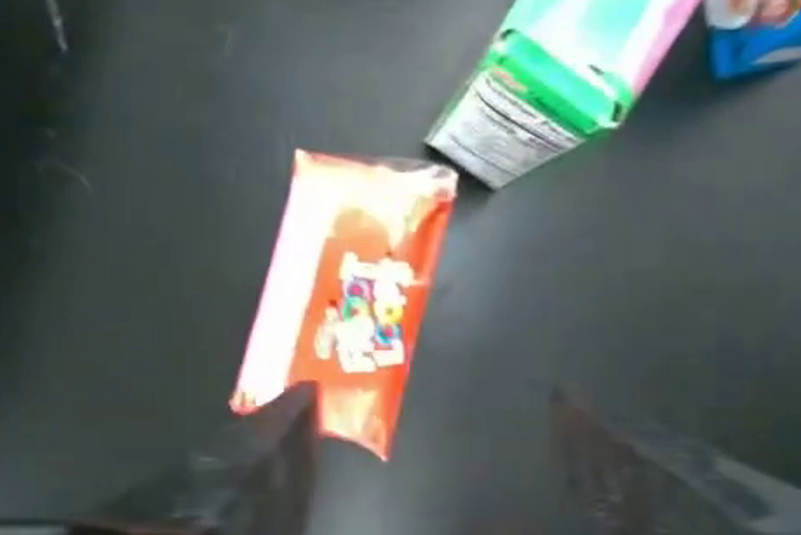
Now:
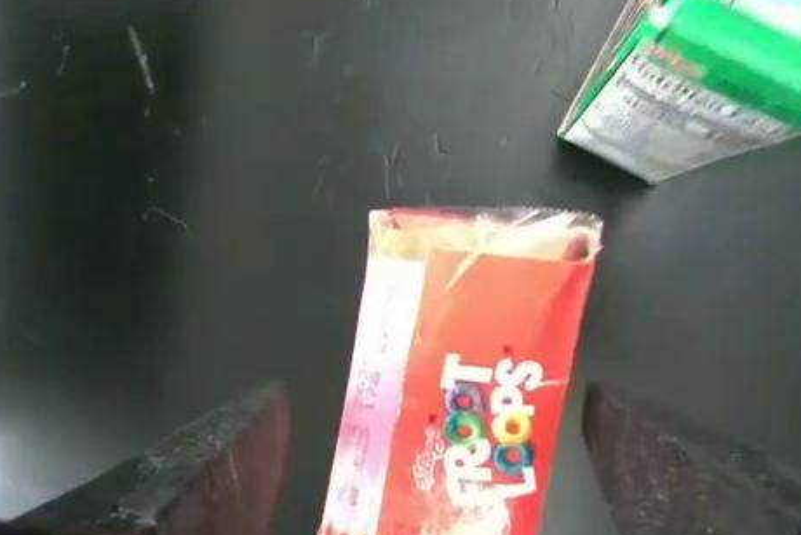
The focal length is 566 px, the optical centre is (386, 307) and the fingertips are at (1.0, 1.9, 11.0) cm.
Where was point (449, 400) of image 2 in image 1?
[345, 288]
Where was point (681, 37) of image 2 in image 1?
[514, 63]
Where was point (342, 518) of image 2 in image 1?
[257, 380]
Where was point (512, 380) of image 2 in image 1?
[392, 277]
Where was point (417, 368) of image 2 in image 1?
[324, 262]
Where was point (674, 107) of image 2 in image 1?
[508, 116]
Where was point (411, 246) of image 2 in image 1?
[327, 178]
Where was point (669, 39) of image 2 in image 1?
[506, 63]
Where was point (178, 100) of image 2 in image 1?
[84, 60]
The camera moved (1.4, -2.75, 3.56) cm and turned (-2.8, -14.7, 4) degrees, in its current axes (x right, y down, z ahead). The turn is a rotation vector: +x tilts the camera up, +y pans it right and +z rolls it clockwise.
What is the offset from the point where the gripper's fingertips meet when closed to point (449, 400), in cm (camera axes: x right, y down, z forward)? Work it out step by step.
In image 1: (345, 288)
Lens distortion: small
Corrected for the turn = (345, 288) rotated by (2.8, 14.7, -4) degrees = (489, 257)
Parallax in y = 257 - 400 = -143 px
Pixels from centre = 257 - 307 = -50 px
Depth = (focal length * move down - pixels from centre * move ahead) / parallax = (566 * (-2.75) - (-50) * 3.56) / (-143) = (-1556.5 - (-178)) / (-143) = -1378.5 / (-143) = 9.6 cm
Right of the camera = (x - centre x) * depth / focal length = (449 - 386) * 9.6 / 566 = 1.1 cm
Down from the camera = (y - centre y) * depth / focal length = (400 - 307) * 9.6 / 566 = 1.6 cm
From the fingertips = (right, down, depth) - fingertips = (1.1, 1.6, 9.6) - (1.0, 1.9, 11.0) = (0.1, -0.3, -1.4) cm
Between the fingers? yes
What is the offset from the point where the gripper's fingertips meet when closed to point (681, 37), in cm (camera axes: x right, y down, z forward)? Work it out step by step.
In image 1: (514, 63)
Lens distortion: small
Corrected for the turn = (514, 63) rotated by (2.8, 14.7, -4) degrees = (664, -11)
Parallax in y = -11 - 37 = -48 px
Pixels from centre = -11 - 307 = -318 px
Depth = (focal length * move down - pixels from centre * move ahead) / parallax = (566 * (-2.75) - (-318) * 3.56) / (-48) = (-1556.5 - (-1132.08)) / (-48) = -424.42 / (-48) = 8.8 cm
Right of the camera = (x - centre x) * depth / focal length = (681 - 386) * 8.8 / 566 = 4.6 cm
Down from the camera = (y - centre y) * depth / focal length = (37 - 307) * 8.8 / 566 = -4.2 cm
From the fingertips = (right, down, depth) - fingertips = (4.6, -4.2, 8.8) - (1.0, 1.9, 11.0) = (3.6, -6.1, -2.2) cm
Between the fingers? no
